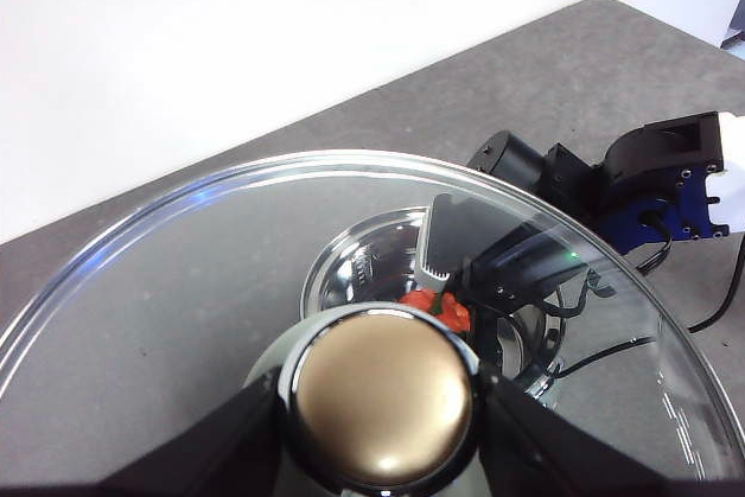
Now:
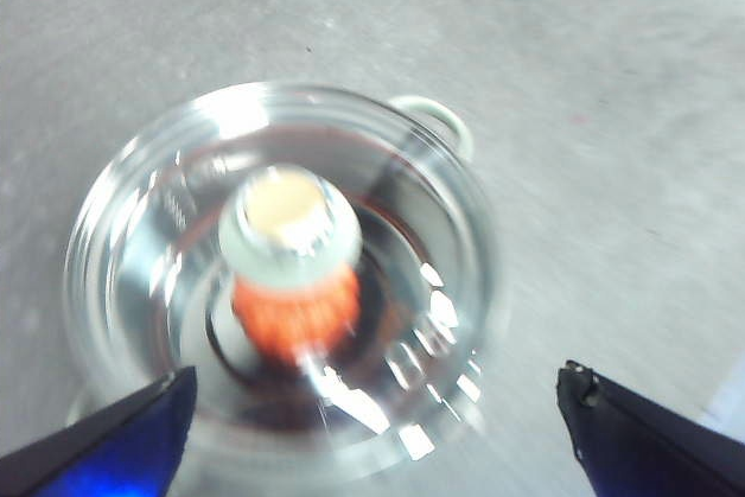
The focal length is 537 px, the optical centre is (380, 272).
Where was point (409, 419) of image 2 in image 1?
hidden
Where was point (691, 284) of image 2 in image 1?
out of view
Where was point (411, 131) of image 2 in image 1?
hidden
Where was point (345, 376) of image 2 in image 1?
hidden
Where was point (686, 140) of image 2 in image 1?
out of view
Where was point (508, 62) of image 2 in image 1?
hidden
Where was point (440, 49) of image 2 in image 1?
hidden
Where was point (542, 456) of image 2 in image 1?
on the gripper
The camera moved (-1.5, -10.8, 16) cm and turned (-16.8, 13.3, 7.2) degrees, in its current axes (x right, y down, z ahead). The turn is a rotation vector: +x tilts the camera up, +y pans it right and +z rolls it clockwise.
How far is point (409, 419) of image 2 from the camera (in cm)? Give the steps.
Match in image 1: hidden, so can't triangulate
Depth by eye ≈ 28.9 cm
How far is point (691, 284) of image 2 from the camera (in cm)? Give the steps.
Match in image 1: out of view, so can't triangulate
Depth by eye ≈ 48.2 cm
